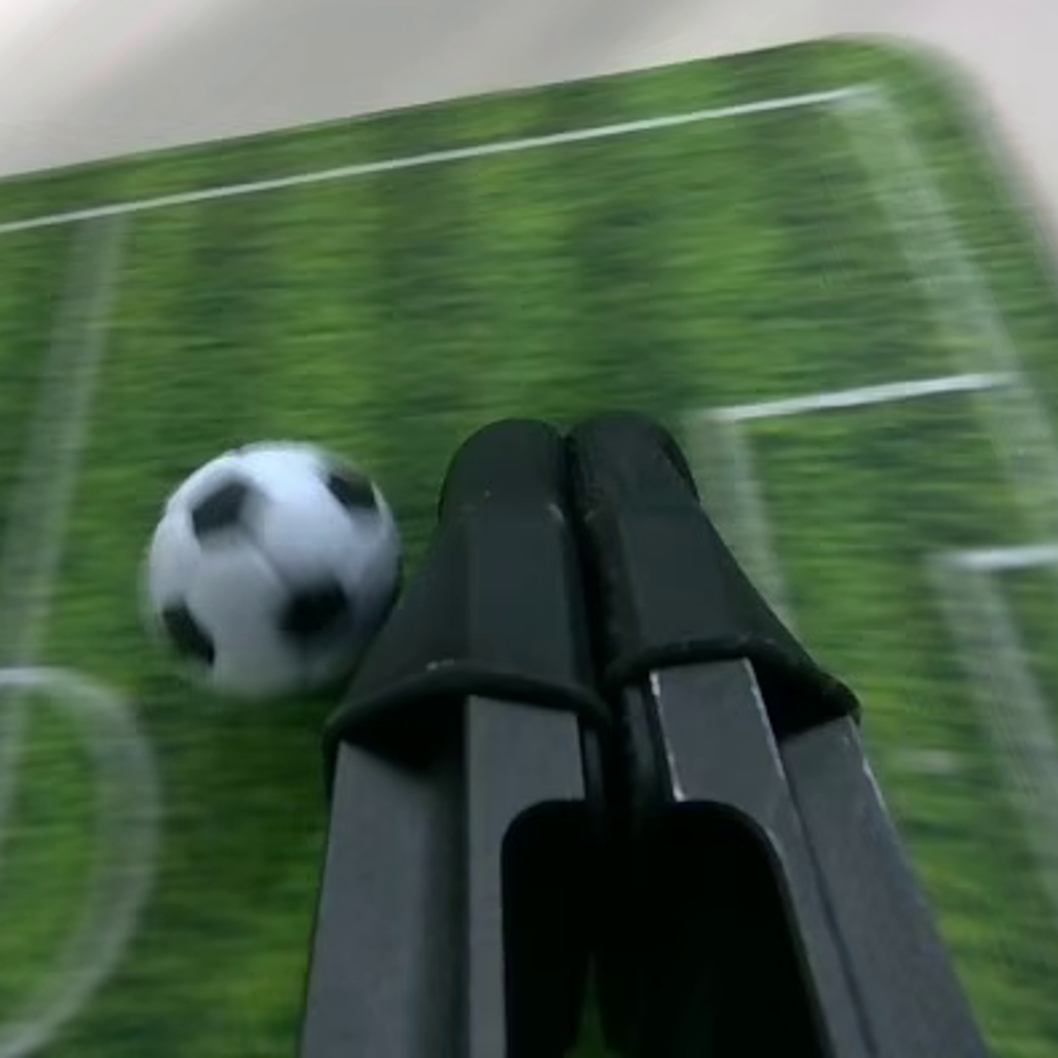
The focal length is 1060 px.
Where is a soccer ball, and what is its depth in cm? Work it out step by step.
Position in the image: (268, 565)
Edges: (198, 683), (335, 460)
Size in pixels = √((335 − 198)² + (683 − 460)²) = 262 px
Actual size ≈ 2.4 cm
Distance from the camera = focal length × actual size / size in pixels = 1060 × 2.4 / 262 = 9.7 cm
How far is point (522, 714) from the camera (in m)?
0.063
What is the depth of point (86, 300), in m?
0.140
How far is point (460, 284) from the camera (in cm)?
13.0
